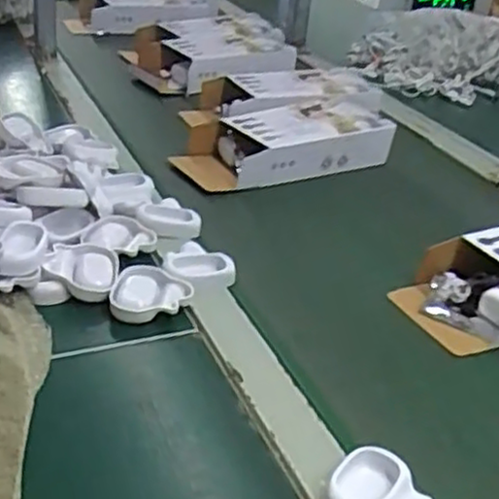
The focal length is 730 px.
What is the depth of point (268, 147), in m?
0.788
